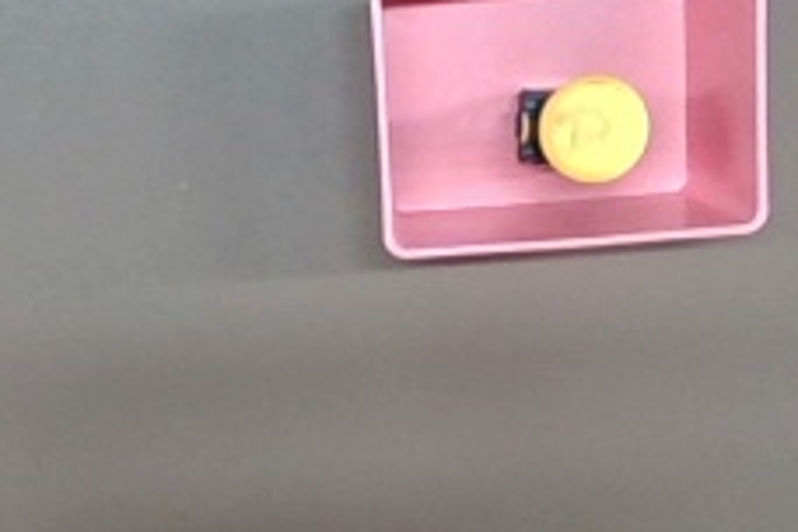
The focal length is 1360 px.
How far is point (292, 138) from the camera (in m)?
0.57
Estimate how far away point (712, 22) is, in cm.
53.1
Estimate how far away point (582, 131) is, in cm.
48.9
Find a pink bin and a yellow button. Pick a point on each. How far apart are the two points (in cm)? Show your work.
Pink bin: pixel (656, 15), depth: about 56.1 cm
Yellow button: pixel (593, 131), depth: about 48.9 cm
Difference across the image: about 7.4 cm
Depth difference = 56.1 - 48.9 = 7.2 cm
Distance = sqrt(difference across the image^2 + depth difference^2) = sqrt(7.4^2 + 7.2^2) = 10.3 cm
